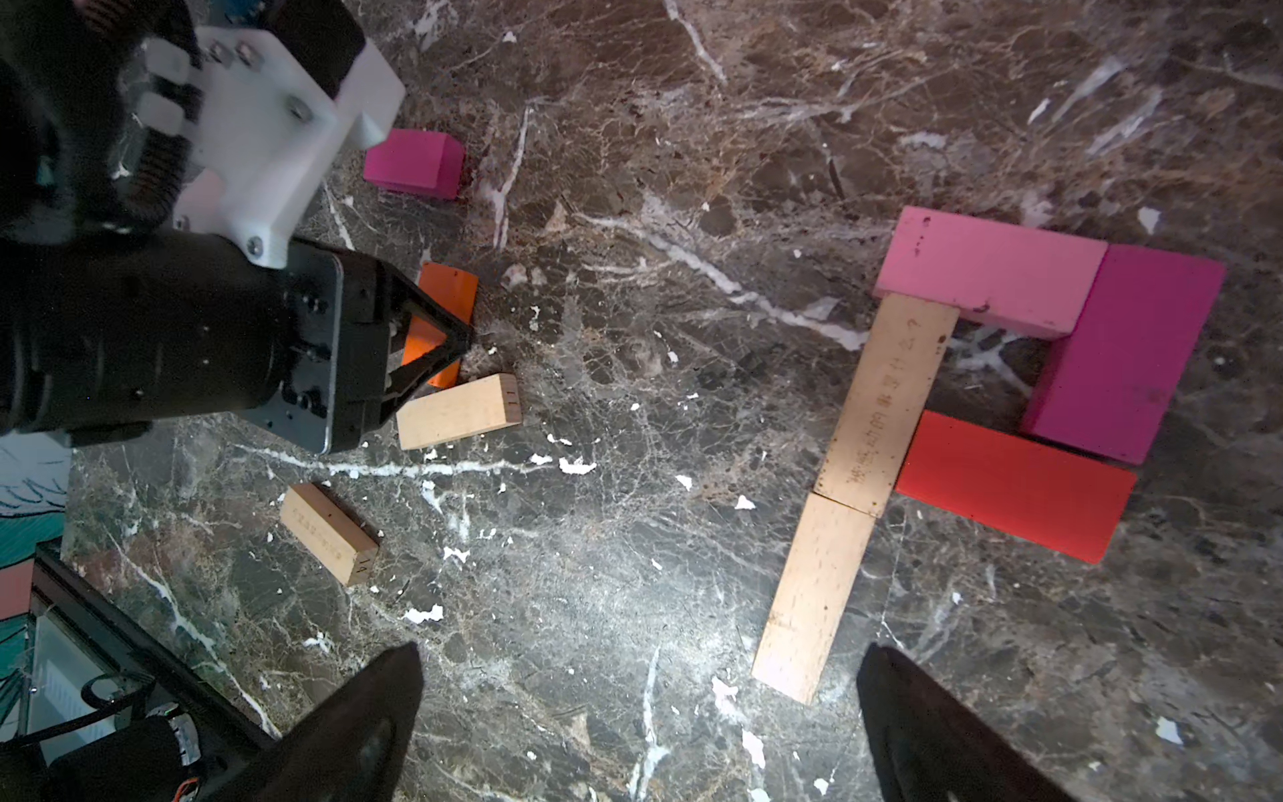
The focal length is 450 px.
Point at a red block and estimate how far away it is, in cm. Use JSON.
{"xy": [1014, 486], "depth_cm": 15.0}
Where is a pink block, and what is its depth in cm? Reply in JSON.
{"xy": [986, 278], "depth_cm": 15.4}
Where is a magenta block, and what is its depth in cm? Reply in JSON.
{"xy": [1124, 355], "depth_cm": 14.0}
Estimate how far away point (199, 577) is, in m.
0.360
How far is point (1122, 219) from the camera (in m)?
0.152
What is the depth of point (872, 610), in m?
0.180
